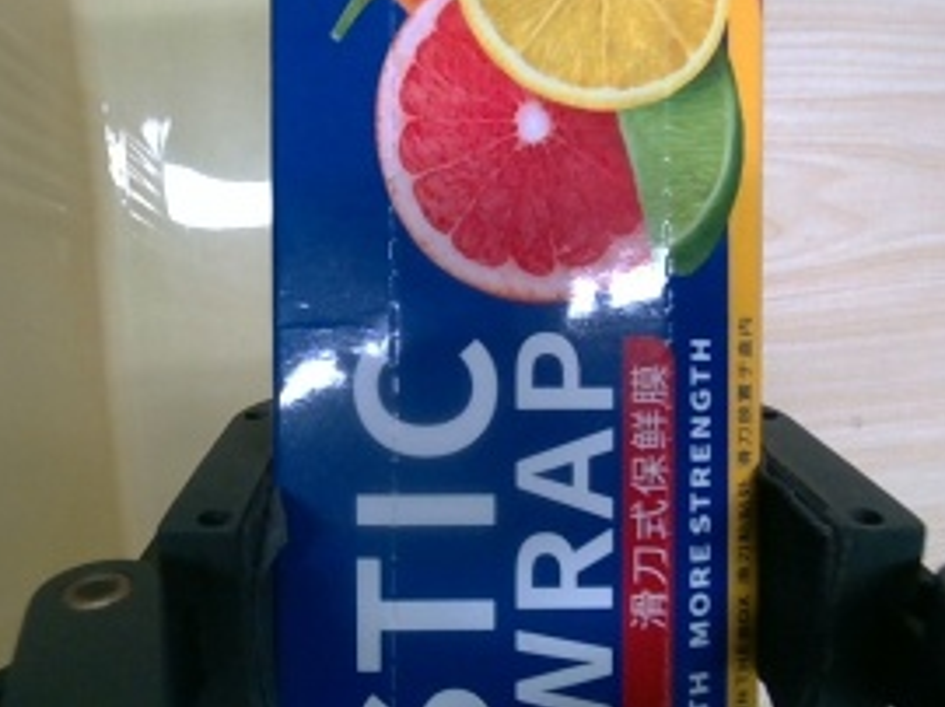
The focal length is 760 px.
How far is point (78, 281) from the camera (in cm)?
25.4
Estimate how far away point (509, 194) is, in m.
0.085
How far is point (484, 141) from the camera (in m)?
0.084
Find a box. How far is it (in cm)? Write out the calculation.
Location: (516, 180)
Edge pixels: (278, 400), (757, 400)
Size in pixels = 757 - 278 = 479 px
Real size ≈ 5.4 cm
Depth = focal length * real size / size in pixels = 760 * 5.4 / 479 = 8.6 cm
